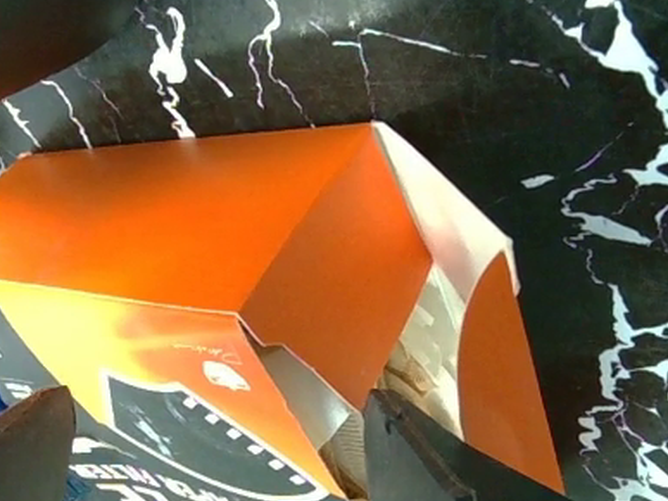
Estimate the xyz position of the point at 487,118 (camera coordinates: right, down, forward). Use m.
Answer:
(0.028, -0.024, 0.146)

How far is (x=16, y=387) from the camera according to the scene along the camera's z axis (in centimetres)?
22.1

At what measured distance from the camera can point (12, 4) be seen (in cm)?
12.7

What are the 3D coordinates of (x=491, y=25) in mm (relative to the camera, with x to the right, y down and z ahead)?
(26, -38, 133)

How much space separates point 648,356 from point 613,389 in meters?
0.015

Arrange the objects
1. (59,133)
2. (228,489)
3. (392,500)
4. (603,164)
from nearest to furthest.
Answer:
(392,500) < (603,164) < (228,489) < (59,133)

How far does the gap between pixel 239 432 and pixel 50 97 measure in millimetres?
112

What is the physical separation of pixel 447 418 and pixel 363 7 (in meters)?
0.087

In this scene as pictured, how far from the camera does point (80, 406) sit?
0.207 meters

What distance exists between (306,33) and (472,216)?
5.0cm

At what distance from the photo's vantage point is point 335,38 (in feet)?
0.491

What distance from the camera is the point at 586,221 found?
15.1cm

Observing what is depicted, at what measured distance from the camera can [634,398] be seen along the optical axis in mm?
178

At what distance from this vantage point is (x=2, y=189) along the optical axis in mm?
208

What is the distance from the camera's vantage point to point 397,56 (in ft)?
0.478

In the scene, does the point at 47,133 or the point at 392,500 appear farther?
the point at 47,133

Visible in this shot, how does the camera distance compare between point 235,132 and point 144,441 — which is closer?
point 235,132

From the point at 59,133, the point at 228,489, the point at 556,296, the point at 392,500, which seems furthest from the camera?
the point at 59,133

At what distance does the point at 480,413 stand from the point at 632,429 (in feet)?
0.148

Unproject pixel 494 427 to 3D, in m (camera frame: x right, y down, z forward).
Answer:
(0.035, 0.040, 0.169)

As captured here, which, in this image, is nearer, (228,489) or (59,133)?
(228,489)

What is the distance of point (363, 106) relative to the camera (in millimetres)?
157

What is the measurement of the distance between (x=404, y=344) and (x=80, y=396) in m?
0.093
